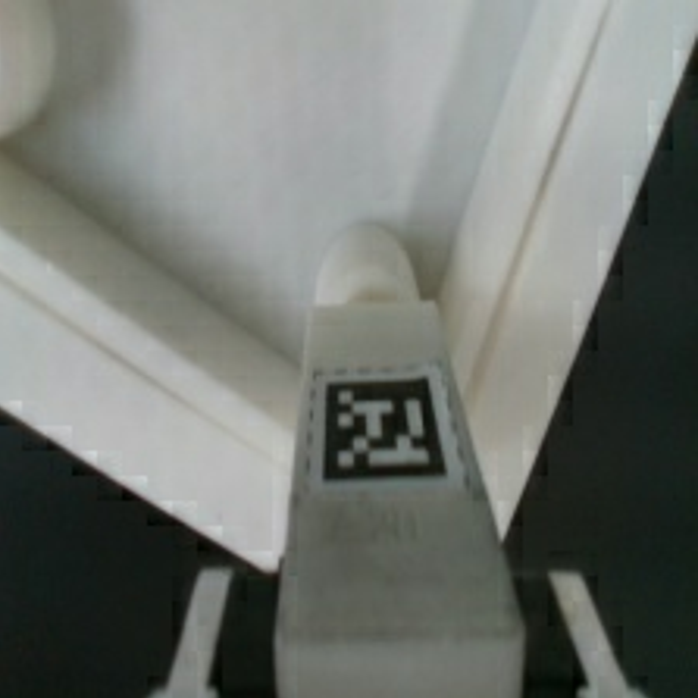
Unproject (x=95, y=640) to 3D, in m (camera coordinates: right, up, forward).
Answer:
(-0.096, -0.062, 0.188)

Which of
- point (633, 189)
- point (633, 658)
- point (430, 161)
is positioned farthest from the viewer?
point (633, 658)

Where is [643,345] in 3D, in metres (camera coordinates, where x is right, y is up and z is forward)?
(0.097, 0.001, 0.163)

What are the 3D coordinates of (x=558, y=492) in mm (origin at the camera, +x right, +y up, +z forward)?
(74, -29, 176)

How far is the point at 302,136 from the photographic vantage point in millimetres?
143

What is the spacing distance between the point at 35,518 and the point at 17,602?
2.5 cm

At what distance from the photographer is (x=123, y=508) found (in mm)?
175

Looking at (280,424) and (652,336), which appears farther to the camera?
(652,336)

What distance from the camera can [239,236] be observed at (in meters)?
0.149

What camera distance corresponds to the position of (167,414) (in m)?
0.135

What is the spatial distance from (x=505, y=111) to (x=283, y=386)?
0.255 ft

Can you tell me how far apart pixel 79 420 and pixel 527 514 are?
0.145 metres

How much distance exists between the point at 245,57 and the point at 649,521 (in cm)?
16.5

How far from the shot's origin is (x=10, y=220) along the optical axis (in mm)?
128

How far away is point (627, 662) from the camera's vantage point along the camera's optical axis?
19.4 centimetres

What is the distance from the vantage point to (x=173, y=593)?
18.4 centimetres

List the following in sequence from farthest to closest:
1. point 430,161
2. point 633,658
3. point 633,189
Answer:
point 633,658
point 430,161
point 633,189

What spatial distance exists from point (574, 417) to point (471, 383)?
5.7cm

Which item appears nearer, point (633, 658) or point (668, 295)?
point (668, 295)

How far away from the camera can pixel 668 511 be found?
0.586 feet

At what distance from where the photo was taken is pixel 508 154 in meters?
0.128

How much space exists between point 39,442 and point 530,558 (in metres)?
0.174

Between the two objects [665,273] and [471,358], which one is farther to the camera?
[665,273]
